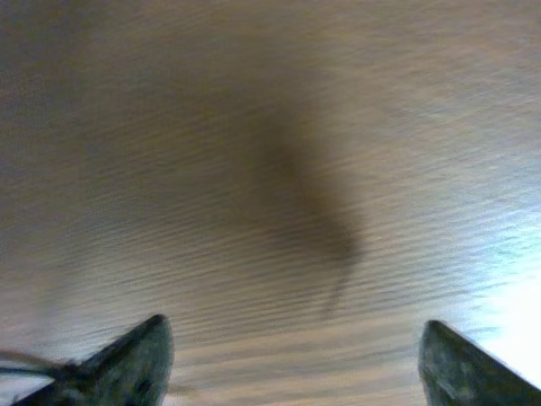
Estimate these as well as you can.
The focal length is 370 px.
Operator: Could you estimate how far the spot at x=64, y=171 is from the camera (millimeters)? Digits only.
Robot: 134
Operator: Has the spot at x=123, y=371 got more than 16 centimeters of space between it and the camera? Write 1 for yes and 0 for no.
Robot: 0
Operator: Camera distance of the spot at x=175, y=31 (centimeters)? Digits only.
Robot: 11.5
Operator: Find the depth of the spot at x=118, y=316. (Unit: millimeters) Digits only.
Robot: 143
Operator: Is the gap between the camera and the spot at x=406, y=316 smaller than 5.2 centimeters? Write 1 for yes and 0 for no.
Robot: 0
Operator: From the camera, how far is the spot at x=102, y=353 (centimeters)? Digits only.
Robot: 7.3
